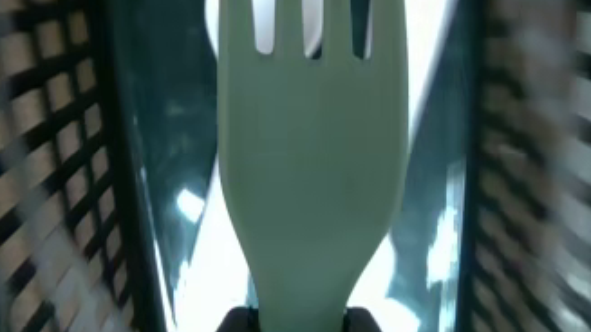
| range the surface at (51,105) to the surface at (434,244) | 118mm |
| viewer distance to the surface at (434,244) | 184mm |
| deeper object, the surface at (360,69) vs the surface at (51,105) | The surface at (51,105) |
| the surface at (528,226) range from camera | 148mm |
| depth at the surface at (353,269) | 90mm |
